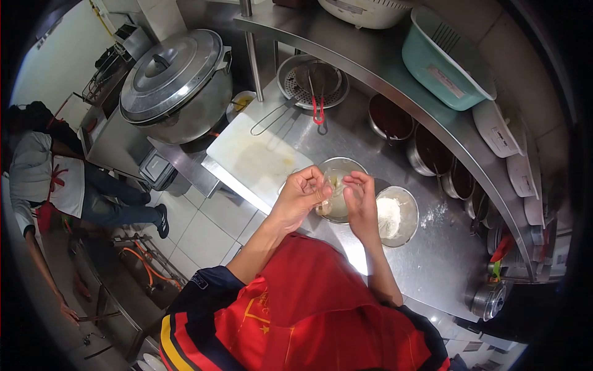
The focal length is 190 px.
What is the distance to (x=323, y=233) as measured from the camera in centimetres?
57.0

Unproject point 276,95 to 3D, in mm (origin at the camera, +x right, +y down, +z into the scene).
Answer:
(-65, -309, 710)

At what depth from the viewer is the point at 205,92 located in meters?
0.569

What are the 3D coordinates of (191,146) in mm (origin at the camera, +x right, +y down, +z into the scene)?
(-498, -134, 833)

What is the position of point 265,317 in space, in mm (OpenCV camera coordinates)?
(-34, 176, 182)

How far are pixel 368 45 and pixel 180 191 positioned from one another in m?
1.632

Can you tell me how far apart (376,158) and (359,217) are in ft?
1.287

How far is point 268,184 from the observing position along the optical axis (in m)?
0.592

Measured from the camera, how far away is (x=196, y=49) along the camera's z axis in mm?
517

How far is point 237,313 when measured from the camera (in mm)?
182

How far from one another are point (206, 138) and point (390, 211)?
83.6 centimetres

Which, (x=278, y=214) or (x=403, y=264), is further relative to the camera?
(x=403, y=264)

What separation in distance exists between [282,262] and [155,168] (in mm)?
1088

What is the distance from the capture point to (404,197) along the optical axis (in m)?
0.548

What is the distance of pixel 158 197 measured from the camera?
1.385 m

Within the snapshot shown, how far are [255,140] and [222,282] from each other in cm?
45.4

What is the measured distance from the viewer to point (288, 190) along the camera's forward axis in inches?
12.82

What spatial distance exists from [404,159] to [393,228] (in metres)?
0.267

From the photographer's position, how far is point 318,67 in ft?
2.147
